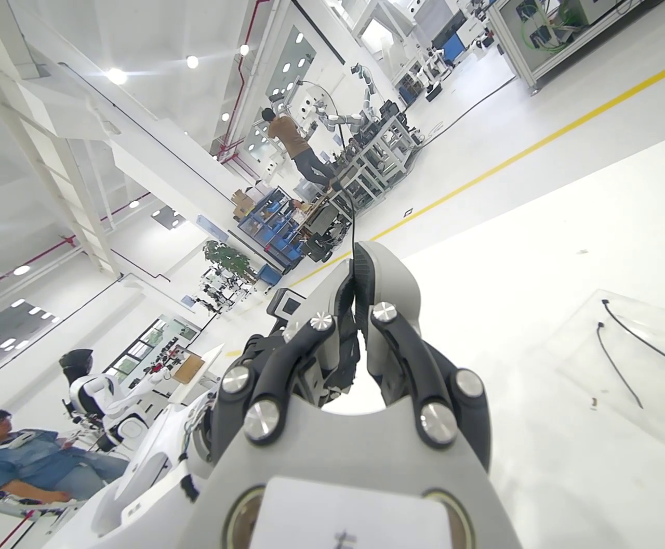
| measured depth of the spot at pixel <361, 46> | 519 cm |
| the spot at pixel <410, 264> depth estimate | 65 cm |
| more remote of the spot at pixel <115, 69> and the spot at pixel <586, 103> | the spot at pixel <115, 69> |
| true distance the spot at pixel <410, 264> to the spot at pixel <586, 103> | 215 cm |
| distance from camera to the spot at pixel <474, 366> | 33 cm |
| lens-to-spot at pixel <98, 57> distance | 340 cm |
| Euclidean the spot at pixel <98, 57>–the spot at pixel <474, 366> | 588 cm |
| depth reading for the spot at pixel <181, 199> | 412 cm |
